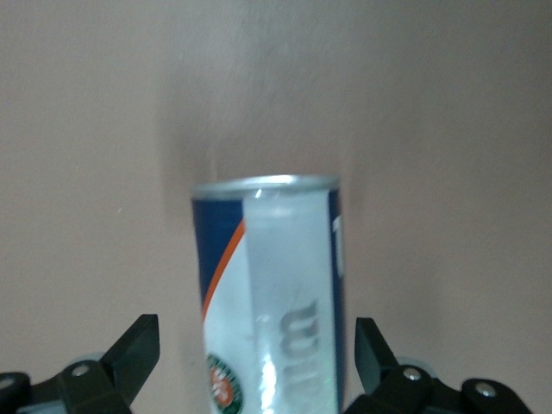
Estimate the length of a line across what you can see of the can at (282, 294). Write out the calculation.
Real size ≈ 6.4 cm
Opposite edges: (201, 299), (343, 292)
Size in pixels = sqrt((343 - 201)^2 + (299 - 292)^2) = 142 px
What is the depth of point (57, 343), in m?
0.23
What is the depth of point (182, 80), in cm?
19.7
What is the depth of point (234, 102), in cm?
19.8
